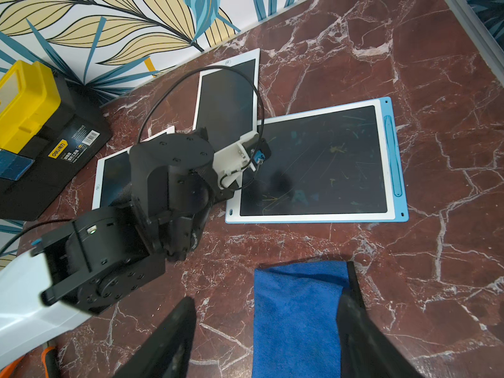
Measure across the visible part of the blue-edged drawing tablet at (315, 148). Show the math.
Actual span ≈ 18.8 cm
Edge pixels: (315, 109), (317, 222)
Apparent span = √((317 − 315)² + (222 − 109)²) = 113 px
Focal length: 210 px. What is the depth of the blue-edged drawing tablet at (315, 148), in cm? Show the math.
Depth = focal length × actual span ÷ apparent span = 210 × 18.8 ÷ 113 = 34.9 cm
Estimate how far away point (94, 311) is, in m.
0.199
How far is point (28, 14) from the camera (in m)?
0.449
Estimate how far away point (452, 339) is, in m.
0.247
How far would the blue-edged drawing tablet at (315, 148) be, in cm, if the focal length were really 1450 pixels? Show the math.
Depth = focal length × actual span ÷ apparent span = 1450 × 18.8 ÷ 113 = 241.2 cm
